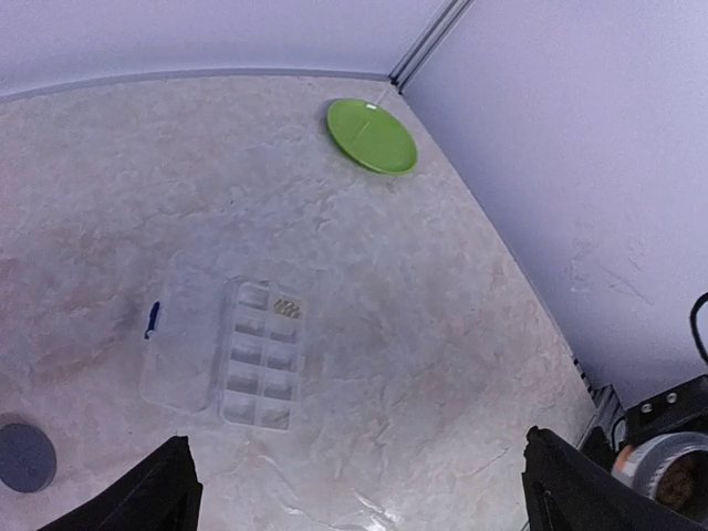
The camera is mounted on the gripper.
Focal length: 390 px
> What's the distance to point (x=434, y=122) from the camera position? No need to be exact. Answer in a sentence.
The camera is 29 in from point (x=434, y=122).
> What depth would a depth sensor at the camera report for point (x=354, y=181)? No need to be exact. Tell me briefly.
Approximately 20 in.
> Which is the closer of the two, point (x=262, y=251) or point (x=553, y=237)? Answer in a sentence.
Point (x=262, y=251) sits closer.
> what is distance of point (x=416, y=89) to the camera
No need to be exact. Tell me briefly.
Depth: 29 in.
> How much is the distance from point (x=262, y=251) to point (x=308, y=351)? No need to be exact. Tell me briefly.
Best guess: 4 in.
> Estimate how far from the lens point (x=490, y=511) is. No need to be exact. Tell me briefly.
Depth: 14 in.
